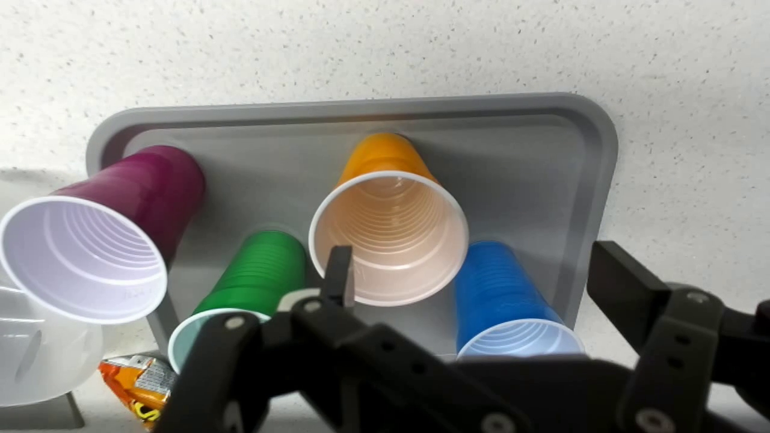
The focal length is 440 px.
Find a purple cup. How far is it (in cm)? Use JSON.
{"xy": [89, 236], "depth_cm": 30.2}
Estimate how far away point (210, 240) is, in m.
0.391
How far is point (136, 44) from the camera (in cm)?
30.9
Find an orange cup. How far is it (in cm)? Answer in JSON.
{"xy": [388, 212], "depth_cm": 35.3}
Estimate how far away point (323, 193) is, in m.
0.371
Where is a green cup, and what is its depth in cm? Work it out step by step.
Pixel: (263, 274)
Edge pixels: (169, 356), (299, 242)
Span in pixels = sqrt((299 - 169)^2 + (356 - 242)^2) = 173 px
True span ≈ 13.6 cm
Distance = focal length * true span / span in pixels = 440 * 13.6 / 173 = 34.6 cm
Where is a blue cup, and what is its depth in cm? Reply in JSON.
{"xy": [509, 322], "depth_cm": 29.1}
